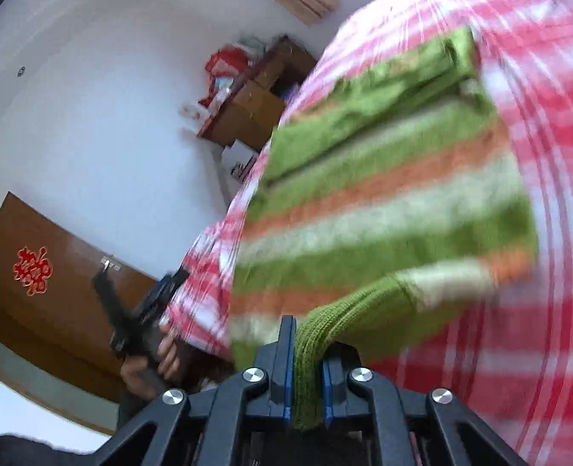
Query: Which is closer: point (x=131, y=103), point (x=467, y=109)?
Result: Point (x=467, y=109)
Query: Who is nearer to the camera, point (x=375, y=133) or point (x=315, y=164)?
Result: Point (x=375, y=133)
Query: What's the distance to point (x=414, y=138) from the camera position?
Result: 22.1 cm
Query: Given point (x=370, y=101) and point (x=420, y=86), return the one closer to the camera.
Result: Point (x=420, y=86)
